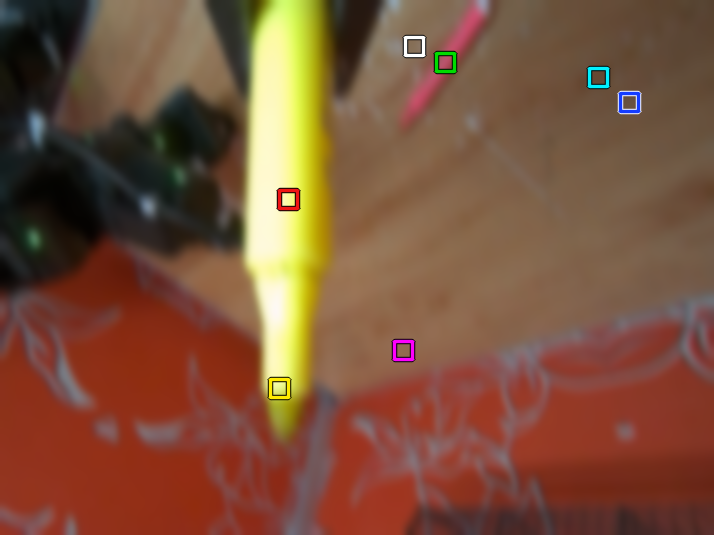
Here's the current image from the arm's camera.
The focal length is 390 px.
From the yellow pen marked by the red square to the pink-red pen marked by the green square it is 37.8 cm.
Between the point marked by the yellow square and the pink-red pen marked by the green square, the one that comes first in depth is the point marked by the yellow square.
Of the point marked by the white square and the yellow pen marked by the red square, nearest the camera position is the yellow pen marked by the red square.
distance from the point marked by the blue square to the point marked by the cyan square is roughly 4.0 cm
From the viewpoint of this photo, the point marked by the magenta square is 73.9 cm away.
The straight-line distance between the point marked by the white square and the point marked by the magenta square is 48.2 cm.
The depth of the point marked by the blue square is 41.2 cm.
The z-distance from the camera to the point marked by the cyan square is 40.1 cm.
